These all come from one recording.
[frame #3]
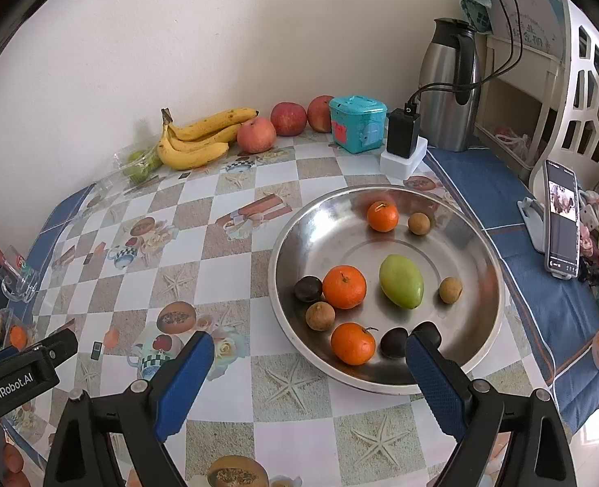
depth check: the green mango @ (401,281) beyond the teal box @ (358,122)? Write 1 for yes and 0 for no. 0
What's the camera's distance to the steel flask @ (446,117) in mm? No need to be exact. 373mm
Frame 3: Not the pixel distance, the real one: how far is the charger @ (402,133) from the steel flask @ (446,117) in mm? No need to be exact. 172mm
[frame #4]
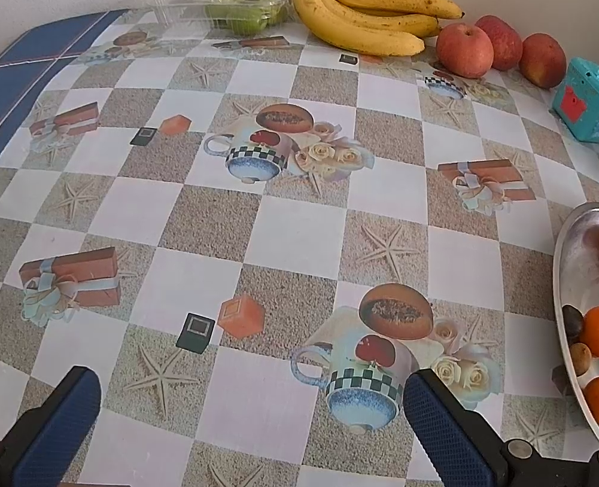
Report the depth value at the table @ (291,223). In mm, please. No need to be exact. 275mm
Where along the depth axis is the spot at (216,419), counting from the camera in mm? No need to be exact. 201mm
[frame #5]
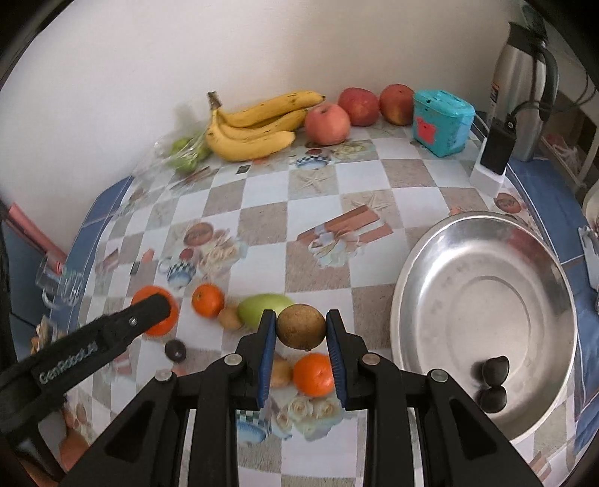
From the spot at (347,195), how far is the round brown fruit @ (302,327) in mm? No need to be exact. 208mm
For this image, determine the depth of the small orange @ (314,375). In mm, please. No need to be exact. 158mm
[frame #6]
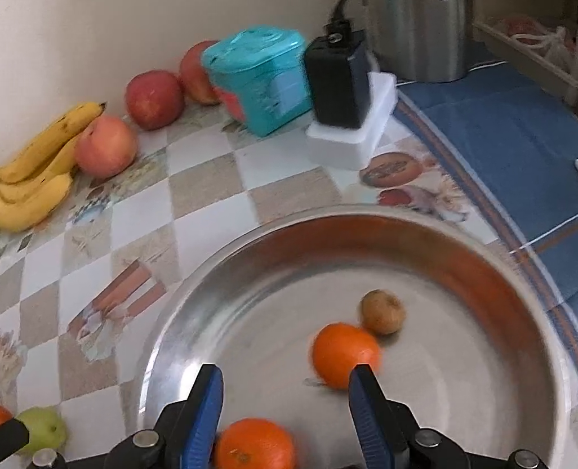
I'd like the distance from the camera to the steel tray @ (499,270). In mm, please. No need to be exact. 164mm
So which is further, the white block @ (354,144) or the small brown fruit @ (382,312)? the white block
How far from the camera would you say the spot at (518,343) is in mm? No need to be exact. 151mm
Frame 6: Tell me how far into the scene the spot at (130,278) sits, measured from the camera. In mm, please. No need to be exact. 258mm
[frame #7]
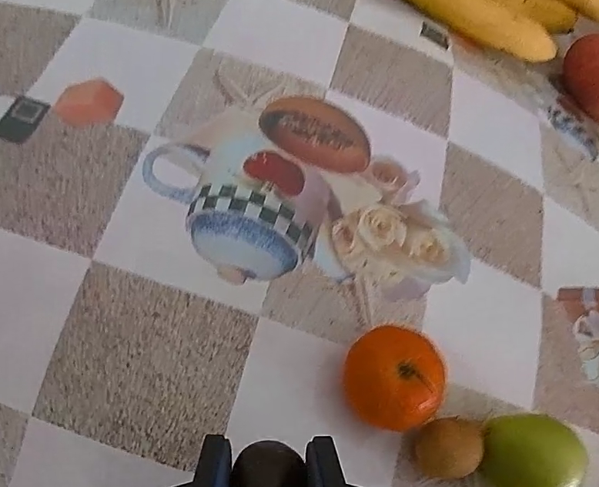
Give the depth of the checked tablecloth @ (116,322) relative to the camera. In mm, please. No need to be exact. 157mm
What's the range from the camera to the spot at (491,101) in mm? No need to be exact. 266mm
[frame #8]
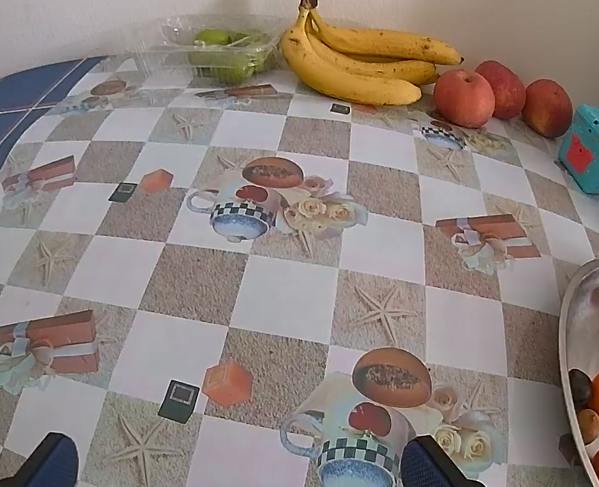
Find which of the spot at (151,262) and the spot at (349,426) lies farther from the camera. the spot at (151,262)
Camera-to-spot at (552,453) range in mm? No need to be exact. 205mm
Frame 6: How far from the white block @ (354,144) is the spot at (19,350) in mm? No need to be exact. 355mm
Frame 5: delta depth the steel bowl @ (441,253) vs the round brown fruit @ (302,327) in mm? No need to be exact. 90mm
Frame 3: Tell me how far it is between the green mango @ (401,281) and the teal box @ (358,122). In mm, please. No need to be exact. 273mm
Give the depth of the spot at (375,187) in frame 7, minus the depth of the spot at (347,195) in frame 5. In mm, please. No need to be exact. -61mm
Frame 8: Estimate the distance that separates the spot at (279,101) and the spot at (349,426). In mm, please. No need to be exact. 345mm
